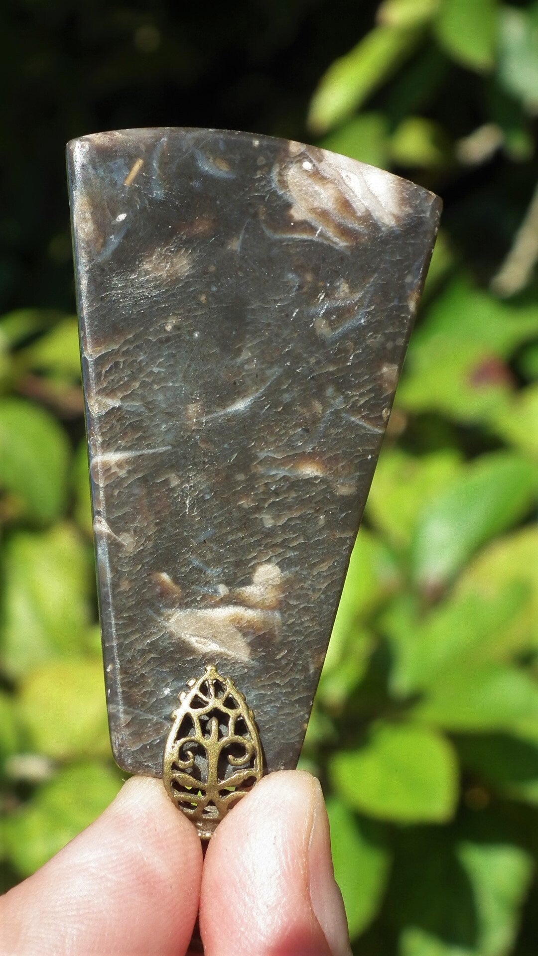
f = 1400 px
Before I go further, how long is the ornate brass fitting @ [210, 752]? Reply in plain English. Roughly 18mm.
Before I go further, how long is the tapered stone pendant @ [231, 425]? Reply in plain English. Roughly 73mm.
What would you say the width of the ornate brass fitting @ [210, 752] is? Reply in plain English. I'd estimate 10mm.
